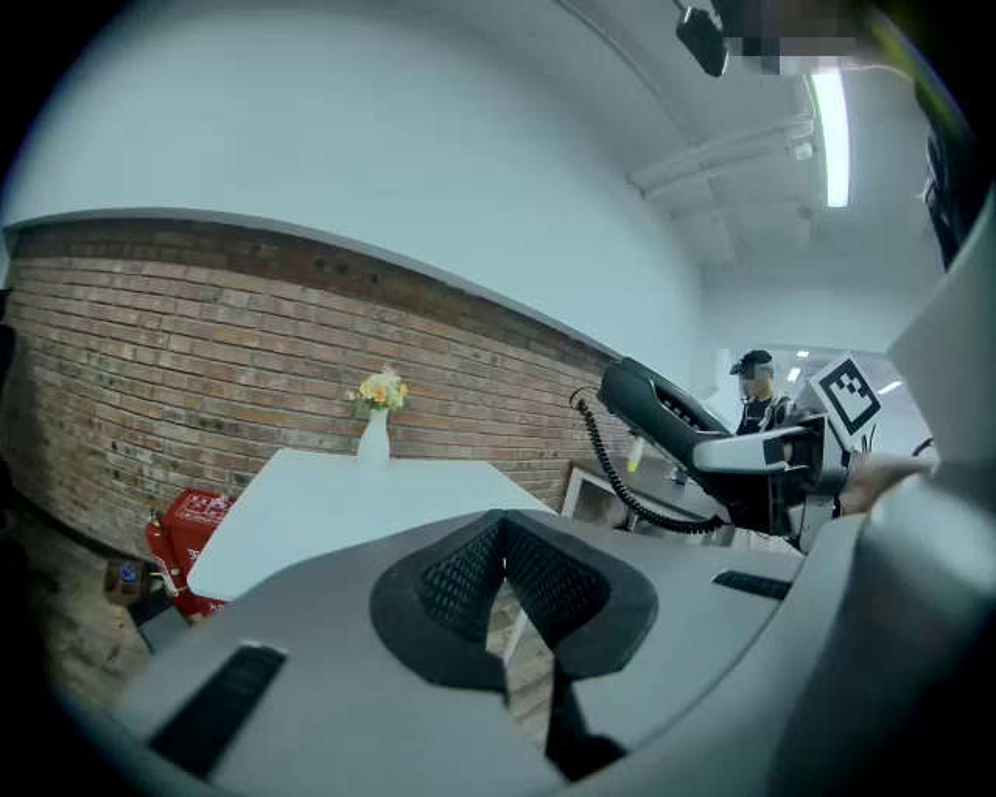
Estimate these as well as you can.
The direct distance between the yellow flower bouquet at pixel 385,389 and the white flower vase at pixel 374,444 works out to 18 centimeters.
